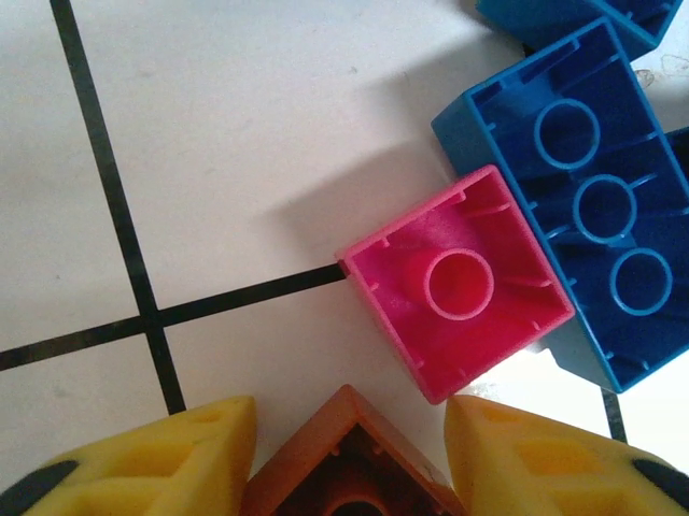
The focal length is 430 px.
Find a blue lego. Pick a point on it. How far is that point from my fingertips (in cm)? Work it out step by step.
Where the fingertips would meet: pixel (348, 415), depth ≈ 9.4 cm
Blue lego: pixel (563, 120), depth ≈ 8.2 cm
Forward = object depth - fingertip depth = 8.2 - 9.4 = -1.2 cm
Right of the fingertips ≈ 4.2 cm
Down from the fingertips ≈ -6.1 cm
Distance = √(forward² + right² + down²) = √((-1.2)² + 4.2² + (-6.1)²) = 7.5 cm
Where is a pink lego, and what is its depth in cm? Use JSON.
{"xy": [458, 282], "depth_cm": 8.8}
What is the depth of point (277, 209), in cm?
9.4
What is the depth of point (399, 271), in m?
0.092
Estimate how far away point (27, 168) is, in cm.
8.8
